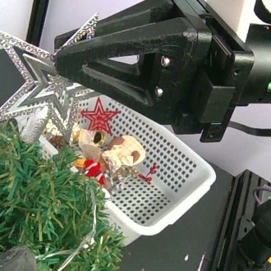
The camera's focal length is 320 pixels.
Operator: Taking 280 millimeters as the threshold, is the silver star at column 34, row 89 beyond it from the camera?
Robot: No.
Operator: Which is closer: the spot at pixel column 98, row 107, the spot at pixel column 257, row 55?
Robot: The spot at pixel column 257, row 55.
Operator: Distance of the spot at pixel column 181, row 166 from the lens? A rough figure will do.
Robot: Around 667 millimeters.
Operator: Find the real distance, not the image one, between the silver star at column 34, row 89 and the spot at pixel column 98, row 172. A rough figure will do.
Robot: Around 443 millimeters.
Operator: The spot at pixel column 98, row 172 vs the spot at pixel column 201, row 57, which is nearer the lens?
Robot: The spot at pixel column 201, row 57.
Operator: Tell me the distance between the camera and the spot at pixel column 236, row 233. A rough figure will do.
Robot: Around 661 millimeters.
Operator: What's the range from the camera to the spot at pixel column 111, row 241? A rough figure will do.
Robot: Around 299 millimeters.
